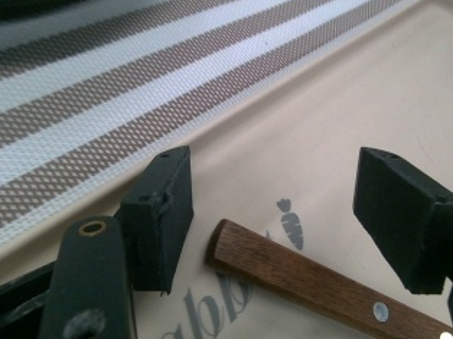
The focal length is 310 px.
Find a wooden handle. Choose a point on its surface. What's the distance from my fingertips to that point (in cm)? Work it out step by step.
Where the fingertips would meet: pixel (270, 171), depth ~ 11.2 cm
Wooden handle: pixel (312, 282), depth ~ 10.8 cm
Ahead = object depth - fingertip depth = 10.8 - 11.2 = -0.4 cm
Right of the fingertips ~ 1.4 cm
Down from the fingertips ~ 3.8 cm
Distance = sqrt(ahead**2 + right**2 + down**2) = sqrt((-0.4)**2 + 1.4**2 + 3.8**2) = 4.1 cm
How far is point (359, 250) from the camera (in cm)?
13.1
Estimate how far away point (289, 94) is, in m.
0.15
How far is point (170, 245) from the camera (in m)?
0.07
